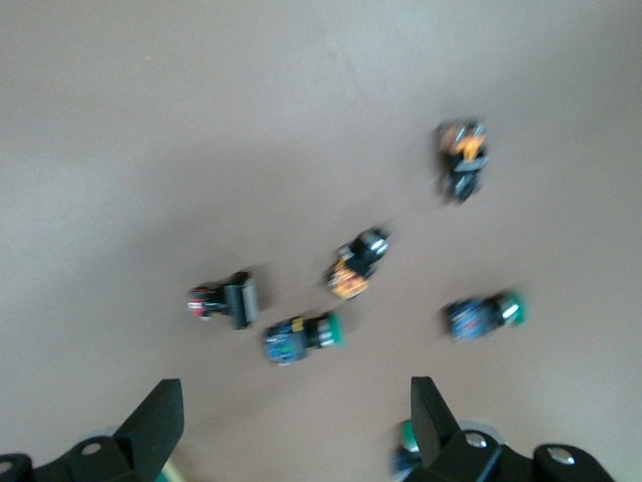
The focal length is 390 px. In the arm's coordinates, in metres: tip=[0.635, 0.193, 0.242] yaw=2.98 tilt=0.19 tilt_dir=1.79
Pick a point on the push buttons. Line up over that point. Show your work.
Push buttons: pixel (300, 339)
Spot straight below the gripper: (293, 234)
Offset right in the picture ~ 0.003 m
Offset up in the picture ~ -0.104 m
Picture right, in the arm's axes = (cos(yaw), sin(yaw)) = (cos(2.98), sin(2.98)) = (-0.987, 0.161)
Picture up, in the arm's axes = (-sin(yaw), cos(yaw)) = (-0.161, -0.987)
Move = offset right * picture right + offset up * picture up = 0.003 * (-0.987, 0.161) + (-0.104) * (-0.161, -0.987) = (0.014, 0.103) m
New position = tip + move = (0.635, 0.193) + (0.014, 0.103) = (0.649, 0.296) m
Distance to move = sqrt(0.014**2 + 0.103**2) = 0.104 m
Already lined up (within 0.02 m)? 0.104 >= 0.02, so no
